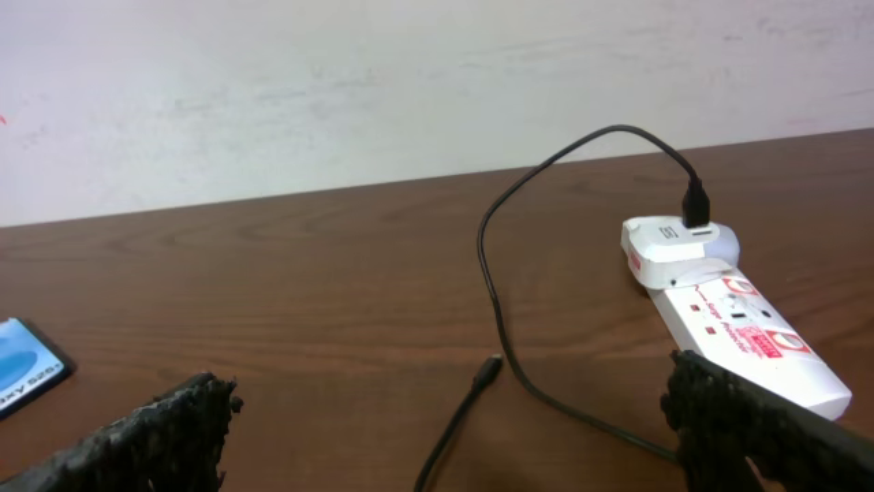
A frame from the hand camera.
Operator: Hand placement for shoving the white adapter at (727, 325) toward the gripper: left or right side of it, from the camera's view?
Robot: Right
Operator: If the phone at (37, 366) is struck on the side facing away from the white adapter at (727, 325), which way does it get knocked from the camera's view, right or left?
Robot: Right
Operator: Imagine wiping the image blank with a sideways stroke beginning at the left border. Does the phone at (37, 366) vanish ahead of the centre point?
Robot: Yes
